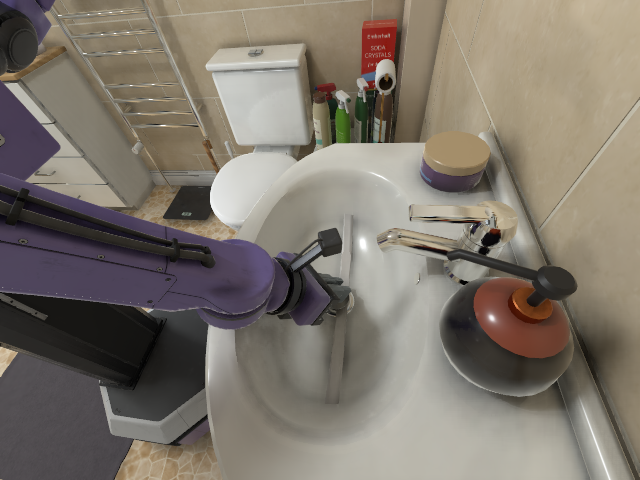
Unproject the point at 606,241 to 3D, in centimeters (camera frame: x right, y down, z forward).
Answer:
(26.4, 0.1, 26.6)

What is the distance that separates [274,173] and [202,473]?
1.142 metres

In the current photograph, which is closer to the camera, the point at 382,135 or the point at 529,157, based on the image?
the point at 529,157

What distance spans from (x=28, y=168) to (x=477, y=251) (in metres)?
0.681

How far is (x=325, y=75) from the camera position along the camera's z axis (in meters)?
1.318

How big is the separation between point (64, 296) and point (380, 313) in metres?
0.385

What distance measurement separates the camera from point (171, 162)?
1.857m

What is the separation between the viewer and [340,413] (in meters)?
0.342

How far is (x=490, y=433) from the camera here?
267 millimetres

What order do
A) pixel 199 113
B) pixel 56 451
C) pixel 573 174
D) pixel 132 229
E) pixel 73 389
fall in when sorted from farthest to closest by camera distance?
pixel 199 113 → pixel 73 389 → pixel 56 451 → pixel 573 174 → pixel 132 229

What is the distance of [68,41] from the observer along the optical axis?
134.5 centimetres

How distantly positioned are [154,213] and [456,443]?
78.83 inches

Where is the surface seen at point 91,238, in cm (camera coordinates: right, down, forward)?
(-14.9, -0.1, 18.8)

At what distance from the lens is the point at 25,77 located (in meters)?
1.223

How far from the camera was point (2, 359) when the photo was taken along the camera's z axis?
4.357 ft

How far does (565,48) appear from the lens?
0.334 m

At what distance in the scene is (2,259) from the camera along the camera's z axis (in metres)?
0.169

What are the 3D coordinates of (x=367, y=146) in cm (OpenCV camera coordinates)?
(9.2, -18.1, 55.7)

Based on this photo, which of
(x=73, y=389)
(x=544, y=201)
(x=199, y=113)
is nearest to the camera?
(x=544, y=201)

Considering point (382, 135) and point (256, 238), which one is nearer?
point (256, 238)

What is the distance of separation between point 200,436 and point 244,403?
0.935m

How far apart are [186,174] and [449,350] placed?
199.4cm

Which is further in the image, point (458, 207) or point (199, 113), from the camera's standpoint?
point (199, 113)
